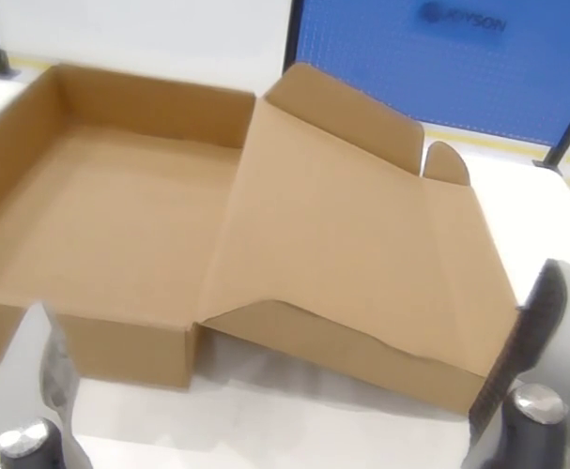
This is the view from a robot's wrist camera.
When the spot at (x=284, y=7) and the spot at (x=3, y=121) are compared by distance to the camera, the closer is the spot at (x=3, y=121).
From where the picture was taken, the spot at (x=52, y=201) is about 0.42 m away.
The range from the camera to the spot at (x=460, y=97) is 2.36 m.
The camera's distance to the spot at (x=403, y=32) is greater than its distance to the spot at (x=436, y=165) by 1.65 m.
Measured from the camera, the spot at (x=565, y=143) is 2.45 m away.
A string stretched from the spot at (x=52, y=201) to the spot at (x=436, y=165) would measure 0.41 m.
